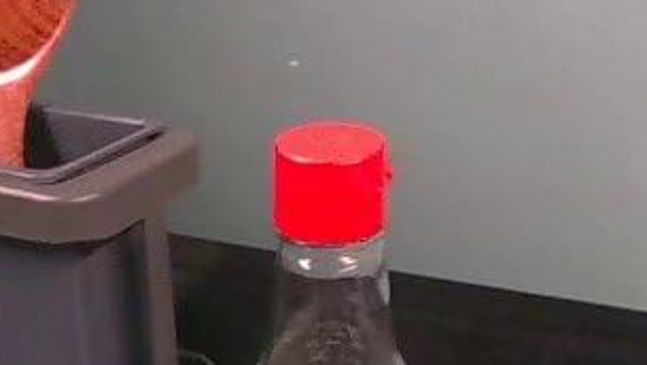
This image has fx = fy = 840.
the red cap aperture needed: 2.7 centimeters.
